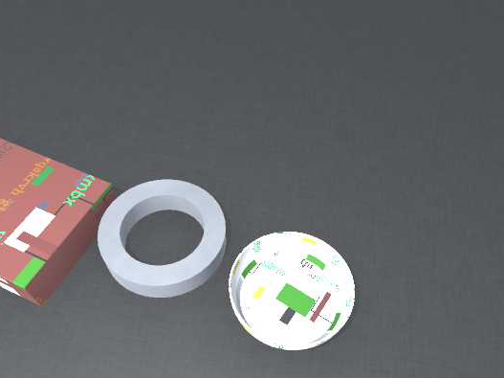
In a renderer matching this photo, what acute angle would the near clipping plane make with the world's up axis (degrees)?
52 deg
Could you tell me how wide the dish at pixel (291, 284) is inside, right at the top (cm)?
10 cm
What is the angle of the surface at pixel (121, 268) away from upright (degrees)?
89 deg
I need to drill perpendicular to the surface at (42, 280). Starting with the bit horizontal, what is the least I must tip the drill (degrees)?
0 deg
